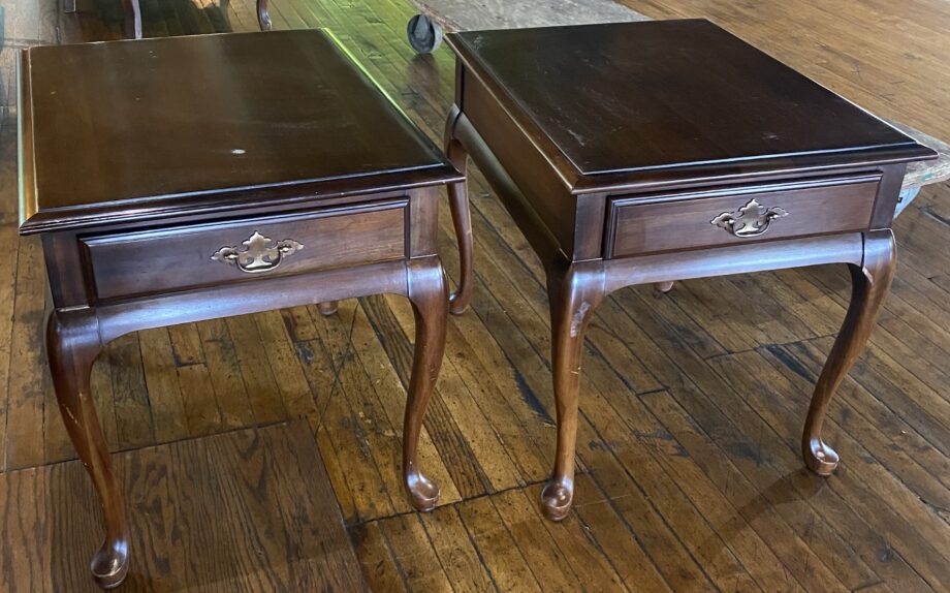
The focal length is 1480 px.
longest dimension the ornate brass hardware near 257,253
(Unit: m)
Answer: 0.11 m
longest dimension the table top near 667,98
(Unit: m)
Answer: 0.69 m
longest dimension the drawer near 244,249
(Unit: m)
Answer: 0.39 m
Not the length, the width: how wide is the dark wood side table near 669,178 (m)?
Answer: 0.63 m
